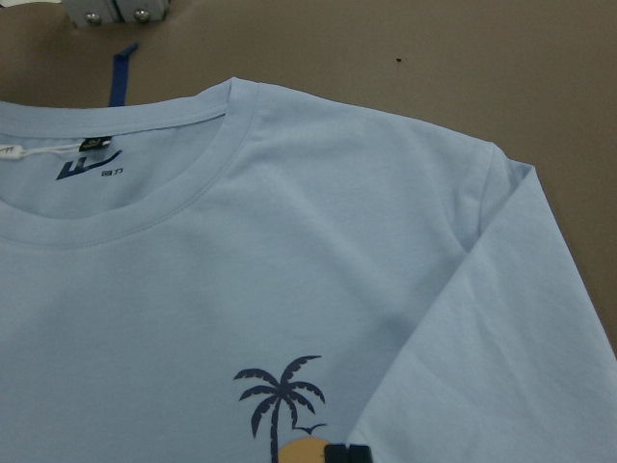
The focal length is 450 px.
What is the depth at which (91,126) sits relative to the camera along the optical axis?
0.275 m

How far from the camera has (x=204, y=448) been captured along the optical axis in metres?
0.191

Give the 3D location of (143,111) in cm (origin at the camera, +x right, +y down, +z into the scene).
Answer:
(-10.5, -7.5, 28.1)

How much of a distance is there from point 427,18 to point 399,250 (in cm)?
18.9

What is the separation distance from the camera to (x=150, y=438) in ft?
0.633

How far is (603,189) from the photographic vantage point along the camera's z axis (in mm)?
254

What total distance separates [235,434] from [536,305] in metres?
0.156

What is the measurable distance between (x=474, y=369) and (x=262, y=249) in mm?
118

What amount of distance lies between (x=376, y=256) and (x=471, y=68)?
0.157m

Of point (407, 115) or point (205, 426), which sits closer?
point (205, 426)

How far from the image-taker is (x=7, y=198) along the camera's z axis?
25.1 cm

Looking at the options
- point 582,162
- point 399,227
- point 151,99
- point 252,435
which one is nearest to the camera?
point 252,435

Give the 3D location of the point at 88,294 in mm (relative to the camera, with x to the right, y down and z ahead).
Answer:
(-111, 32, 224)

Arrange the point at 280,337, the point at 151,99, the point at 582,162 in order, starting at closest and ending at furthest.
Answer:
the point at 280,337
the point at 582,162
the point at 151,99

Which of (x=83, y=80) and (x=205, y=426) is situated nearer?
(x=205, y=426)

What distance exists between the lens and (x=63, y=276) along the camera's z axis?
0.750 feet

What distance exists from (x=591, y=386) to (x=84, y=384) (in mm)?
231

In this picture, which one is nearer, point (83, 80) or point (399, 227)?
point (399, 227)

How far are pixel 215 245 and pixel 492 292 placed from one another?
0.144 meters

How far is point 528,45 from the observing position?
31.0cm

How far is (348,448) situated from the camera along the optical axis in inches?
6.37

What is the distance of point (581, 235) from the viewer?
9.44 inches

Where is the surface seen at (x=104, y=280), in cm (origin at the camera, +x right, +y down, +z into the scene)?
(-10.5, 2.6, 22.7)
